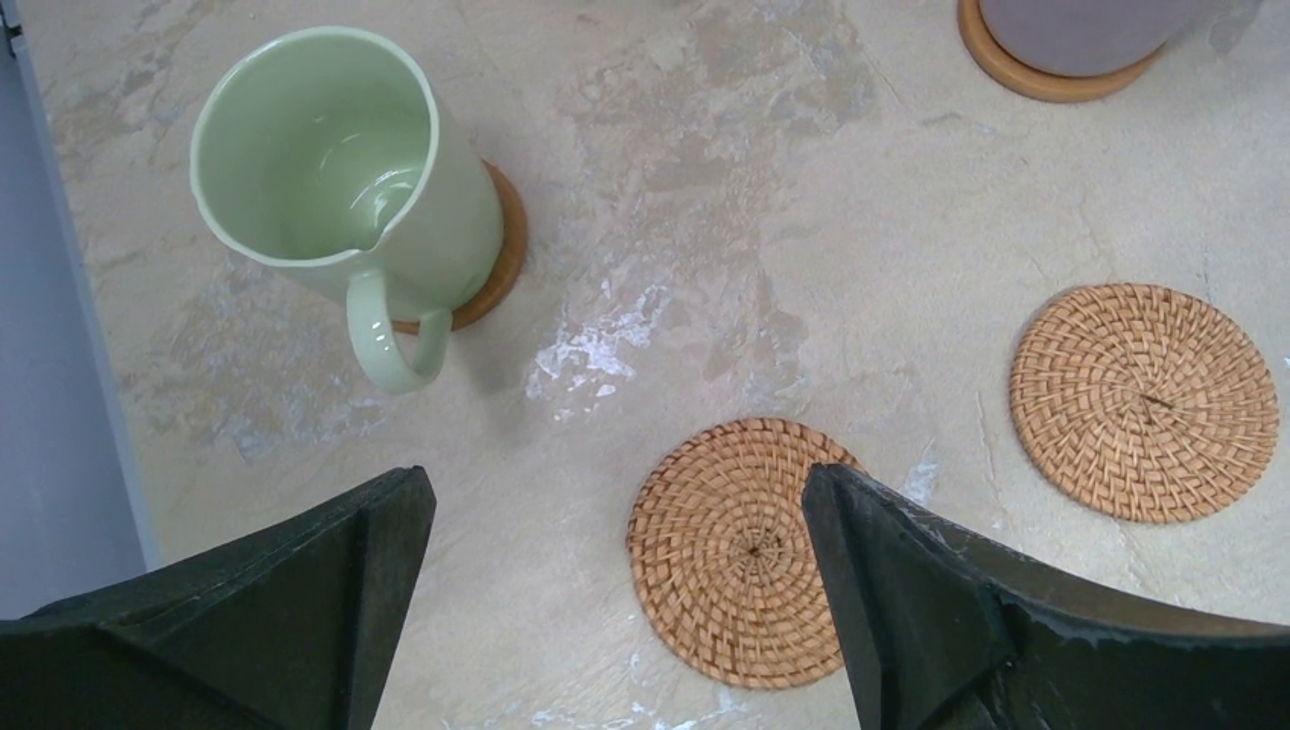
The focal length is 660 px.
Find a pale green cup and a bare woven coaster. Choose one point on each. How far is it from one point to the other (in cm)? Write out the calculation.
Pale green cup: pixel (343, 186), depth ≈ 28.1 cm
Bare woven coaster: pixel (1144, 394), depth ≈ 25.9 cm
Gap across the image ≈ 34.3 cm
Depth gap = 28.1 - 25.9 = 2.2 cm
Total distance = sqrt(gap across the image^2 + depth gap^2) = sqrt(34.3^2 + 2.2^2) = 34.4 cm
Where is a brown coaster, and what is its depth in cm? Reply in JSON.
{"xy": [1050, 87], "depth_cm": 28.3}
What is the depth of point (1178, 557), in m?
0.253
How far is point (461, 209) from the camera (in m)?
0.237
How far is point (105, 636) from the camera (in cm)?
6.1
